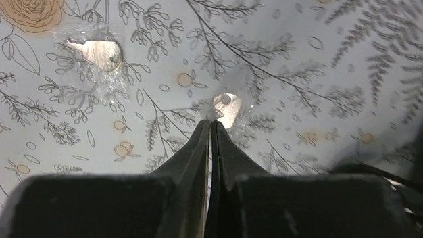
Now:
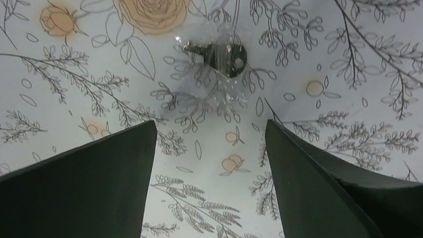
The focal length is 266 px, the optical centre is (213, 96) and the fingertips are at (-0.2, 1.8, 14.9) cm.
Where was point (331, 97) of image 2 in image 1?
[199, 87]
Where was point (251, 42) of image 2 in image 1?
[124, 40]
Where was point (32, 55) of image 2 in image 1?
out of view
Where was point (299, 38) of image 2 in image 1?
[165, 37]
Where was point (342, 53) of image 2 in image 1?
[202, 49]
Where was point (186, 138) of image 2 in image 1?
[78, 128]
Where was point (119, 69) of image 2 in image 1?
[3, 65]
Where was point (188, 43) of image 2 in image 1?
[67, 41]
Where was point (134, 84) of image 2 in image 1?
[21, 79]
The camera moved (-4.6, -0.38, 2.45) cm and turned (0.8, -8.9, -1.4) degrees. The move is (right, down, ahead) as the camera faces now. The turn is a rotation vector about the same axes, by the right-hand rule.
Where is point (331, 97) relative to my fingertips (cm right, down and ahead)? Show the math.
In image 1: (199, 87)
Lens distortion: small
Corrected for the turn = (199, 87) rotated by (-0.8, 8.9, 1.4) degrees = (241, 91)
Parallax in x = 241 - 331 = -90 px
Pixels from centre = 241 - 213 = 28 px
Depth = (focal length * move right - pixels from centre * move ahead) / parallax = (266 * (-4.6) - 28 * 2.45) / (-90) = (-1223.6 - 68.6) / (-90) = -1292.2 / (-90) = 14.4 cm
Right of the camera = (x - centre x) * depth / focal length = (331 - 213) * 14.4 / 266 = 6.4 cm
Down from the camera = (y - centre y) * depth / focal length = (97 - 96) * 14.4 / 266 = 0.1 cm
From the fingertips = (right, down, depth) - fingertips = (6.4, 0.1, 14.4) - (-0.2, 1.8, 14.9) = (6.6, -1.7, -0.5) cm
Between the fingers? no
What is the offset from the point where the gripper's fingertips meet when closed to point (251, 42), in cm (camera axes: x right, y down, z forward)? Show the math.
In image 1: (124, 40)
Lens distortion: small
Corrected for the turn = (124, 40) rotated by (-0.8, 8.9, 1.4) degrees = (169, 44)
Parallax in x = 169 - 251 = -82 px
Pixels from centre = 169 - 213 = -44 px
Depth = (focal length * move right - pixels from centre * move ahead) / parallax = (266 * (-4.6) - (-44) * 2.45) / (-82) = (-1223.6 - (-107.8)) / (-82) = -1115.8 / (-82) = 13.6 cm
Right of the camera = (x - centre x) * depth / focal length = (251 - 213) * 13.6 / 266 = 1.9 cm
Down from the camera = (y - centre y) * depth / focal length = (42 - 96) * 13.6 / 266 = -2.8 cm
From the fingertips = (right, down, depth) - fingertips = (1.9, -2.8, 13.6) - (-0.2, 1.8, 14.9) = (2.1, -4.6, -1.3) cm
Between the fingers? no
